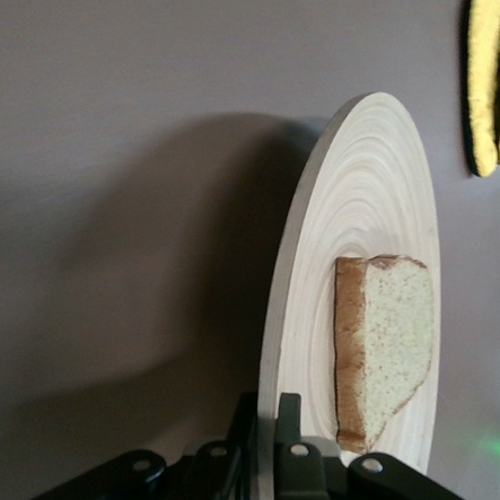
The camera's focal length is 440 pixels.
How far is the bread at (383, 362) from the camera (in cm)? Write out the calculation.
Real size: about 11.0 cm
Opposite edges: (383, 255), (383, 431)
Size in the image = 431 - 255 = 176 px
Distance = focal length * real size / size in the image = 440 * 11.0 / 176 = 27.5 cm
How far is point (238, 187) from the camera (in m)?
0.237
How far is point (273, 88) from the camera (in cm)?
25.7
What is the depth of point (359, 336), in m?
0.245
